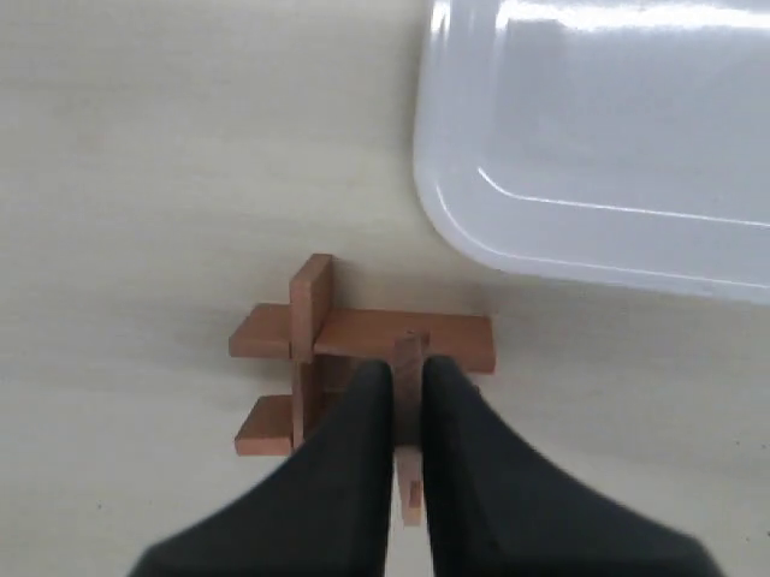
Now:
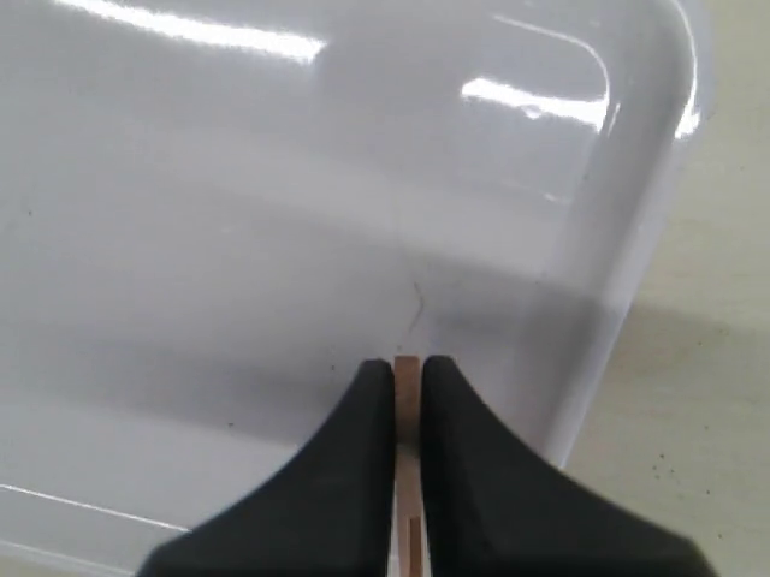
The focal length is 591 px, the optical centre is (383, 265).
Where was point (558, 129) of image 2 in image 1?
out of view
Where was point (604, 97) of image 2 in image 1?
out of view
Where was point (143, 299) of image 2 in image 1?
out of view
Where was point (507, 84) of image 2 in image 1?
out of view
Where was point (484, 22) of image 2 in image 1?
out of view
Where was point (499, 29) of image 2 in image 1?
out of view
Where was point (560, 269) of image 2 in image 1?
out of view
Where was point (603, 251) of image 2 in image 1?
out of view
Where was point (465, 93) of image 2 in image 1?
out of view
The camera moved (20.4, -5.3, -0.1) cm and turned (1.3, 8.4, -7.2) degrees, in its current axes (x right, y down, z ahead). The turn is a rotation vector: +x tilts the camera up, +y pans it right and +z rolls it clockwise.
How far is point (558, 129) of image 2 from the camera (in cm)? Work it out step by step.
In image 1: out of view, so can't triangulate
Depth ≈ 14.2 cm
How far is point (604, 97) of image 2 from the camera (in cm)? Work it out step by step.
In image 1: out of view, so can't triangulate
Depth ≈ 13.9 cm
